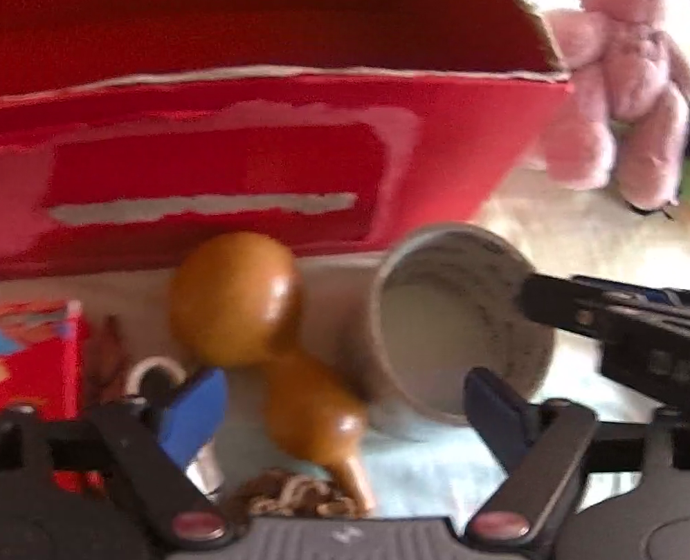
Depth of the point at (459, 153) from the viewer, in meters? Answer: I'd say 0.185 meters.
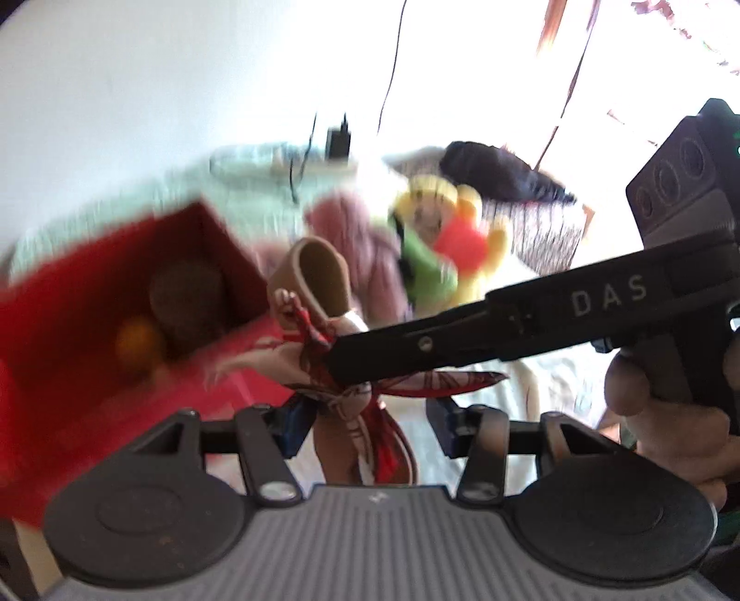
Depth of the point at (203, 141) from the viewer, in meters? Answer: I'd say 0.577 meters.
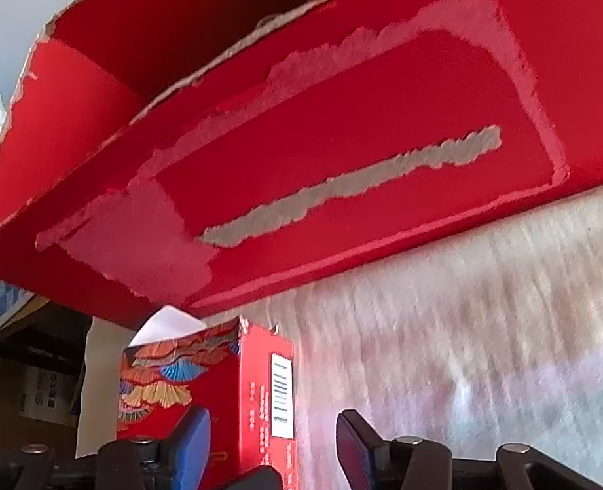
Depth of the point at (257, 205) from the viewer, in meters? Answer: I'd say 0.179 meters.
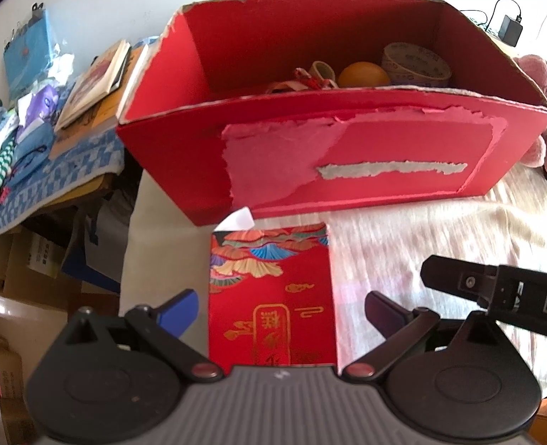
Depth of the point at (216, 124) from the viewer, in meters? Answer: I'd say 0.123 meters.
